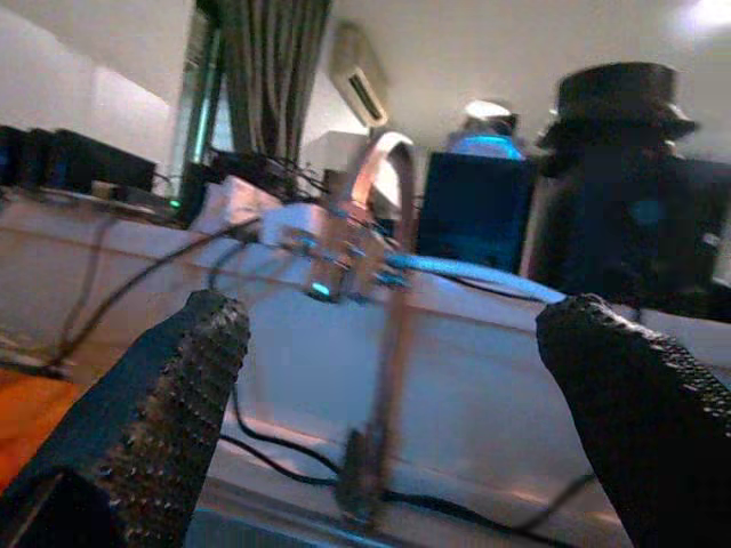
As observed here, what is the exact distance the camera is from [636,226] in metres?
0.43

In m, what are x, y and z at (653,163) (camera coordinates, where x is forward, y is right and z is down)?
(0.437, 0.277, -0.099)

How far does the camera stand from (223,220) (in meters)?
0.51

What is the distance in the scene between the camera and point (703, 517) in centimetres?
6.3

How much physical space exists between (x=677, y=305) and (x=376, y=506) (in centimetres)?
32.2

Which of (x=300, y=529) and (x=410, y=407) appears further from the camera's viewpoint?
(x=410, y=407)

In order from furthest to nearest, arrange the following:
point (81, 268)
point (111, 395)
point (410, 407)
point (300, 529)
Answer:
point (81, 268)
point (410, 407)
point (300, 529)
point (111, 395)

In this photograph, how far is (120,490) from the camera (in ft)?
0.18

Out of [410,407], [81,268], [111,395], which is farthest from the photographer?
[81,268]

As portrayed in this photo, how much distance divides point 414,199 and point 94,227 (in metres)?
0.40

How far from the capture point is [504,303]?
0.41 meters

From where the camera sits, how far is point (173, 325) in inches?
3.07

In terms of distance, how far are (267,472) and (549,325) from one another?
43.6cm

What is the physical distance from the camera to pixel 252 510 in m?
0.40

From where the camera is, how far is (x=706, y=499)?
62mm

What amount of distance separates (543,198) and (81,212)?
0.55 metres

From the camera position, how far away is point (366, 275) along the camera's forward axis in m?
0.22

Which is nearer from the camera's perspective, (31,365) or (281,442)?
(281,442)

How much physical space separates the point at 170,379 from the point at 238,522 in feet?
1.26

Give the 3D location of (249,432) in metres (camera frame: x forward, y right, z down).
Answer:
(0.480, -0.123, 0.175)

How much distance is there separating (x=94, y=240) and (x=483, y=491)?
508mm

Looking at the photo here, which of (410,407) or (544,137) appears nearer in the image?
(410,407)

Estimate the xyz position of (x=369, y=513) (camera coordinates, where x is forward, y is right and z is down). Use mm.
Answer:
(395, 3, 215)
